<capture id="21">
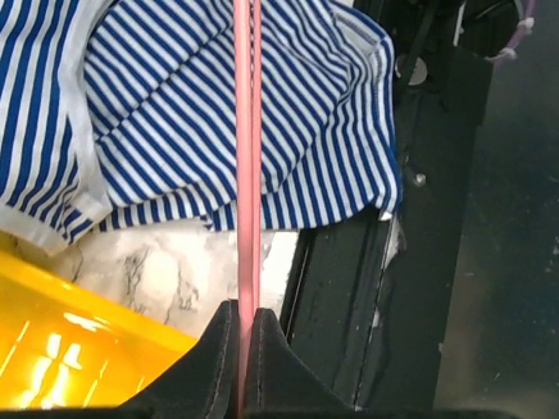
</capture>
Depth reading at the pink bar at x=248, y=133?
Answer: approx. 12.7 centimetres
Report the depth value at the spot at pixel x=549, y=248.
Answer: approx. 44.2 centimetres
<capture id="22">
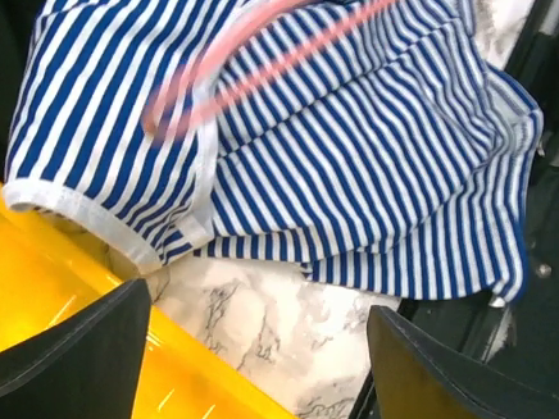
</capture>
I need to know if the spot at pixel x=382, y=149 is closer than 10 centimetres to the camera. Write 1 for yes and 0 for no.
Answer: 0
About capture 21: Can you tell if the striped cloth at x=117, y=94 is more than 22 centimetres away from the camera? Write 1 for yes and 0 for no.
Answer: 1
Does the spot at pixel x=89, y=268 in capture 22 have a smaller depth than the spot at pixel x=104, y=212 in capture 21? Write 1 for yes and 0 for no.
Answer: 1
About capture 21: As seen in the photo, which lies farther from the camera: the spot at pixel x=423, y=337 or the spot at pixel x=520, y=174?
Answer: the spot at pixel x=520, y=174
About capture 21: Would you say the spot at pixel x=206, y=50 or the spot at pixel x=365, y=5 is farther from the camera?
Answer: the spot at pixel x=365, y=5
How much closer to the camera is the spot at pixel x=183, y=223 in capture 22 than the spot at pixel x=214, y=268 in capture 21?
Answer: 8.4 centimetres
